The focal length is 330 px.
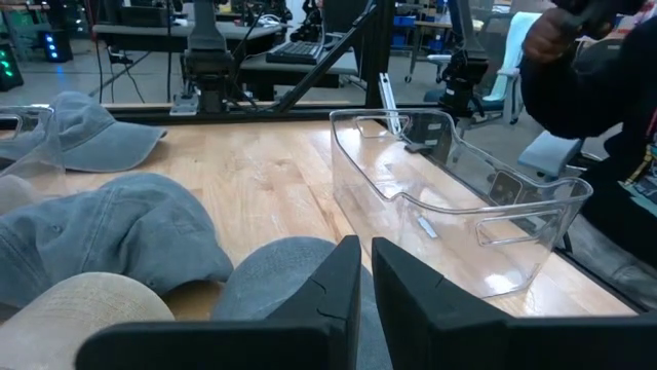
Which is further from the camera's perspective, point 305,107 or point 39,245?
point 305,107

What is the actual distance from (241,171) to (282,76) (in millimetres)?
611

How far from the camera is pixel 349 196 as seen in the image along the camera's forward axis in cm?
41.3

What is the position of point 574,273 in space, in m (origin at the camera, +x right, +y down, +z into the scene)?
(0.261, 0.092, 0.353)

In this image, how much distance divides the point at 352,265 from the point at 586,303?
0.349 meters

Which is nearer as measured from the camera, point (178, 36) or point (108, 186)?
point (108, 186)

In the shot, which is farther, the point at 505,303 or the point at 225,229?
the point at 225,229

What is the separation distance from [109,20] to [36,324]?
1.136m

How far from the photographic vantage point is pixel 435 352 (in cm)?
5.7

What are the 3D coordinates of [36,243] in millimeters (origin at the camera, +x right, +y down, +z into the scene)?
(-217, 40, 242)

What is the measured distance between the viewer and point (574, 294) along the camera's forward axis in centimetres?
32.7

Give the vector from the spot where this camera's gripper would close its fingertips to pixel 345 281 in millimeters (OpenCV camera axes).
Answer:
(-7, 1, -37)

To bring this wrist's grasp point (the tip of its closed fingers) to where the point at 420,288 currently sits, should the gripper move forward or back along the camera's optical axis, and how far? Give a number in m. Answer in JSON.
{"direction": "back", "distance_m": 0.040}

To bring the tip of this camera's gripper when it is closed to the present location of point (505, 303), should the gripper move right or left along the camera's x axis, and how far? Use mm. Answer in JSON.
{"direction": "right", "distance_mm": 154}

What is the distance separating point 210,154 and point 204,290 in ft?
1.016

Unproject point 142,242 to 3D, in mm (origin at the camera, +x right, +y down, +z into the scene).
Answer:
(-158, 45, 277)

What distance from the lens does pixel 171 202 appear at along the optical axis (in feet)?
1.027

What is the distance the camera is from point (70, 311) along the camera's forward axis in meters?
0.199

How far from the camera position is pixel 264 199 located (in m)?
0.441

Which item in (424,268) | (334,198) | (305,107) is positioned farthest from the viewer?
(305,107)

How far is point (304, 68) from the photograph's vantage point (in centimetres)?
101.4

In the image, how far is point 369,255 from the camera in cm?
35.7

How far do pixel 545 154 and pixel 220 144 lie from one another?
0.763 m

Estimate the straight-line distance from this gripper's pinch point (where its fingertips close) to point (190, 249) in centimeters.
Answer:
21.6

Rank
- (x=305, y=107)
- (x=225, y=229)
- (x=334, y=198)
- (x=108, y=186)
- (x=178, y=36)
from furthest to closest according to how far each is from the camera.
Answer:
(x=178, y=36) → (x=305, y=107) → (x=334, y=198) → (x=225, y=229) → (x=108, y=186)

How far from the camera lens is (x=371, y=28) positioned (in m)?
0.718

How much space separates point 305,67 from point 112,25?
0.613 m
